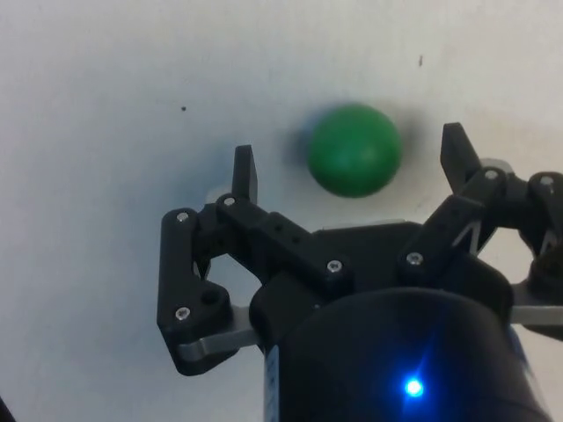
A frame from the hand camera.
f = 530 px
The spot at (332, 209) sits deeper in the scene than the small green ball at pixel (354, 149), by 70 mm.
In this image, the depth of the spot at (416, 114) is roughly 264 mm.
Measured from the camera, the closer of the spot at (167, 195) and the spot at (65, 90) is the spot at (65, 90).
In the real scene, the spot at (65, 90) and the small green ball at pixel (354, 149) are separated by 140 mm, point to point.
The z-distance from the camera to the spot at (54, 165) is 285 mm.
The spot at (139, 116) lies at roughly 266 mm from the camera.
